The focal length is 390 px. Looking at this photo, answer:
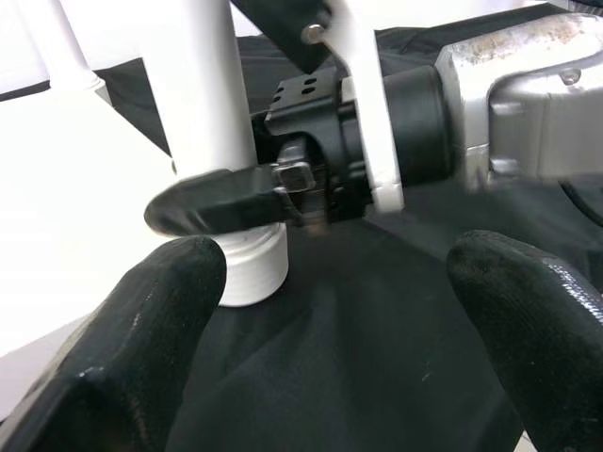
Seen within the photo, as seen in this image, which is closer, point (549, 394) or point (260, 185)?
point (549, 394)

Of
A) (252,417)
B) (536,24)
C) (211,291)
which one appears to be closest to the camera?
(211,291)

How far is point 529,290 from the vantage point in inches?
2.81

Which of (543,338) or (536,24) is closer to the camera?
(543,338)

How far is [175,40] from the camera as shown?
5.54 inches

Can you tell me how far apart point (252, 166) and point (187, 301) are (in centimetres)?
7.7

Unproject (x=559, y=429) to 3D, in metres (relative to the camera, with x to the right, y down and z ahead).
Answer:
(0.043, 0.034, 0.064)

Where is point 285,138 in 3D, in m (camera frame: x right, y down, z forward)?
(-0.007, -0.032, 0.144)

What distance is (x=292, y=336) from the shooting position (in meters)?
0.201

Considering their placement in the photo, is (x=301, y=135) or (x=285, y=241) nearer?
(x=301, y=135)

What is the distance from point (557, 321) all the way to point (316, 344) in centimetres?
14.4

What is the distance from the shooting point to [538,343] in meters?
0.068

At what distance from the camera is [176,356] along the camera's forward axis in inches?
2.79

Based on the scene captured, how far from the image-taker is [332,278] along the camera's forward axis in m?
0.229

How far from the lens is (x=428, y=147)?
5.43 inches

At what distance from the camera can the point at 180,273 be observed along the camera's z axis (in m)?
0.078

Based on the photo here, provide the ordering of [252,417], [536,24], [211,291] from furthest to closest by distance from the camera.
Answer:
[252,417], [536,24], [211,291]

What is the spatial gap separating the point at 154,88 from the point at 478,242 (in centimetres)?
13.1

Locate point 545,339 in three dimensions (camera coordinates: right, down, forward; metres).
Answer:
(0.042, 0.020, 0.066)

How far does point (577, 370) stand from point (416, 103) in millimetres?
101

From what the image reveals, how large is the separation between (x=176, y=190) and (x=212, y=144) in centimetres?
2.3

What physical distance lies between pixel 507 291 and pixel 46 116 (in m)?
0.438

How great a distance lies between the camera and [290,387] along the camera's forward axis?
179mm
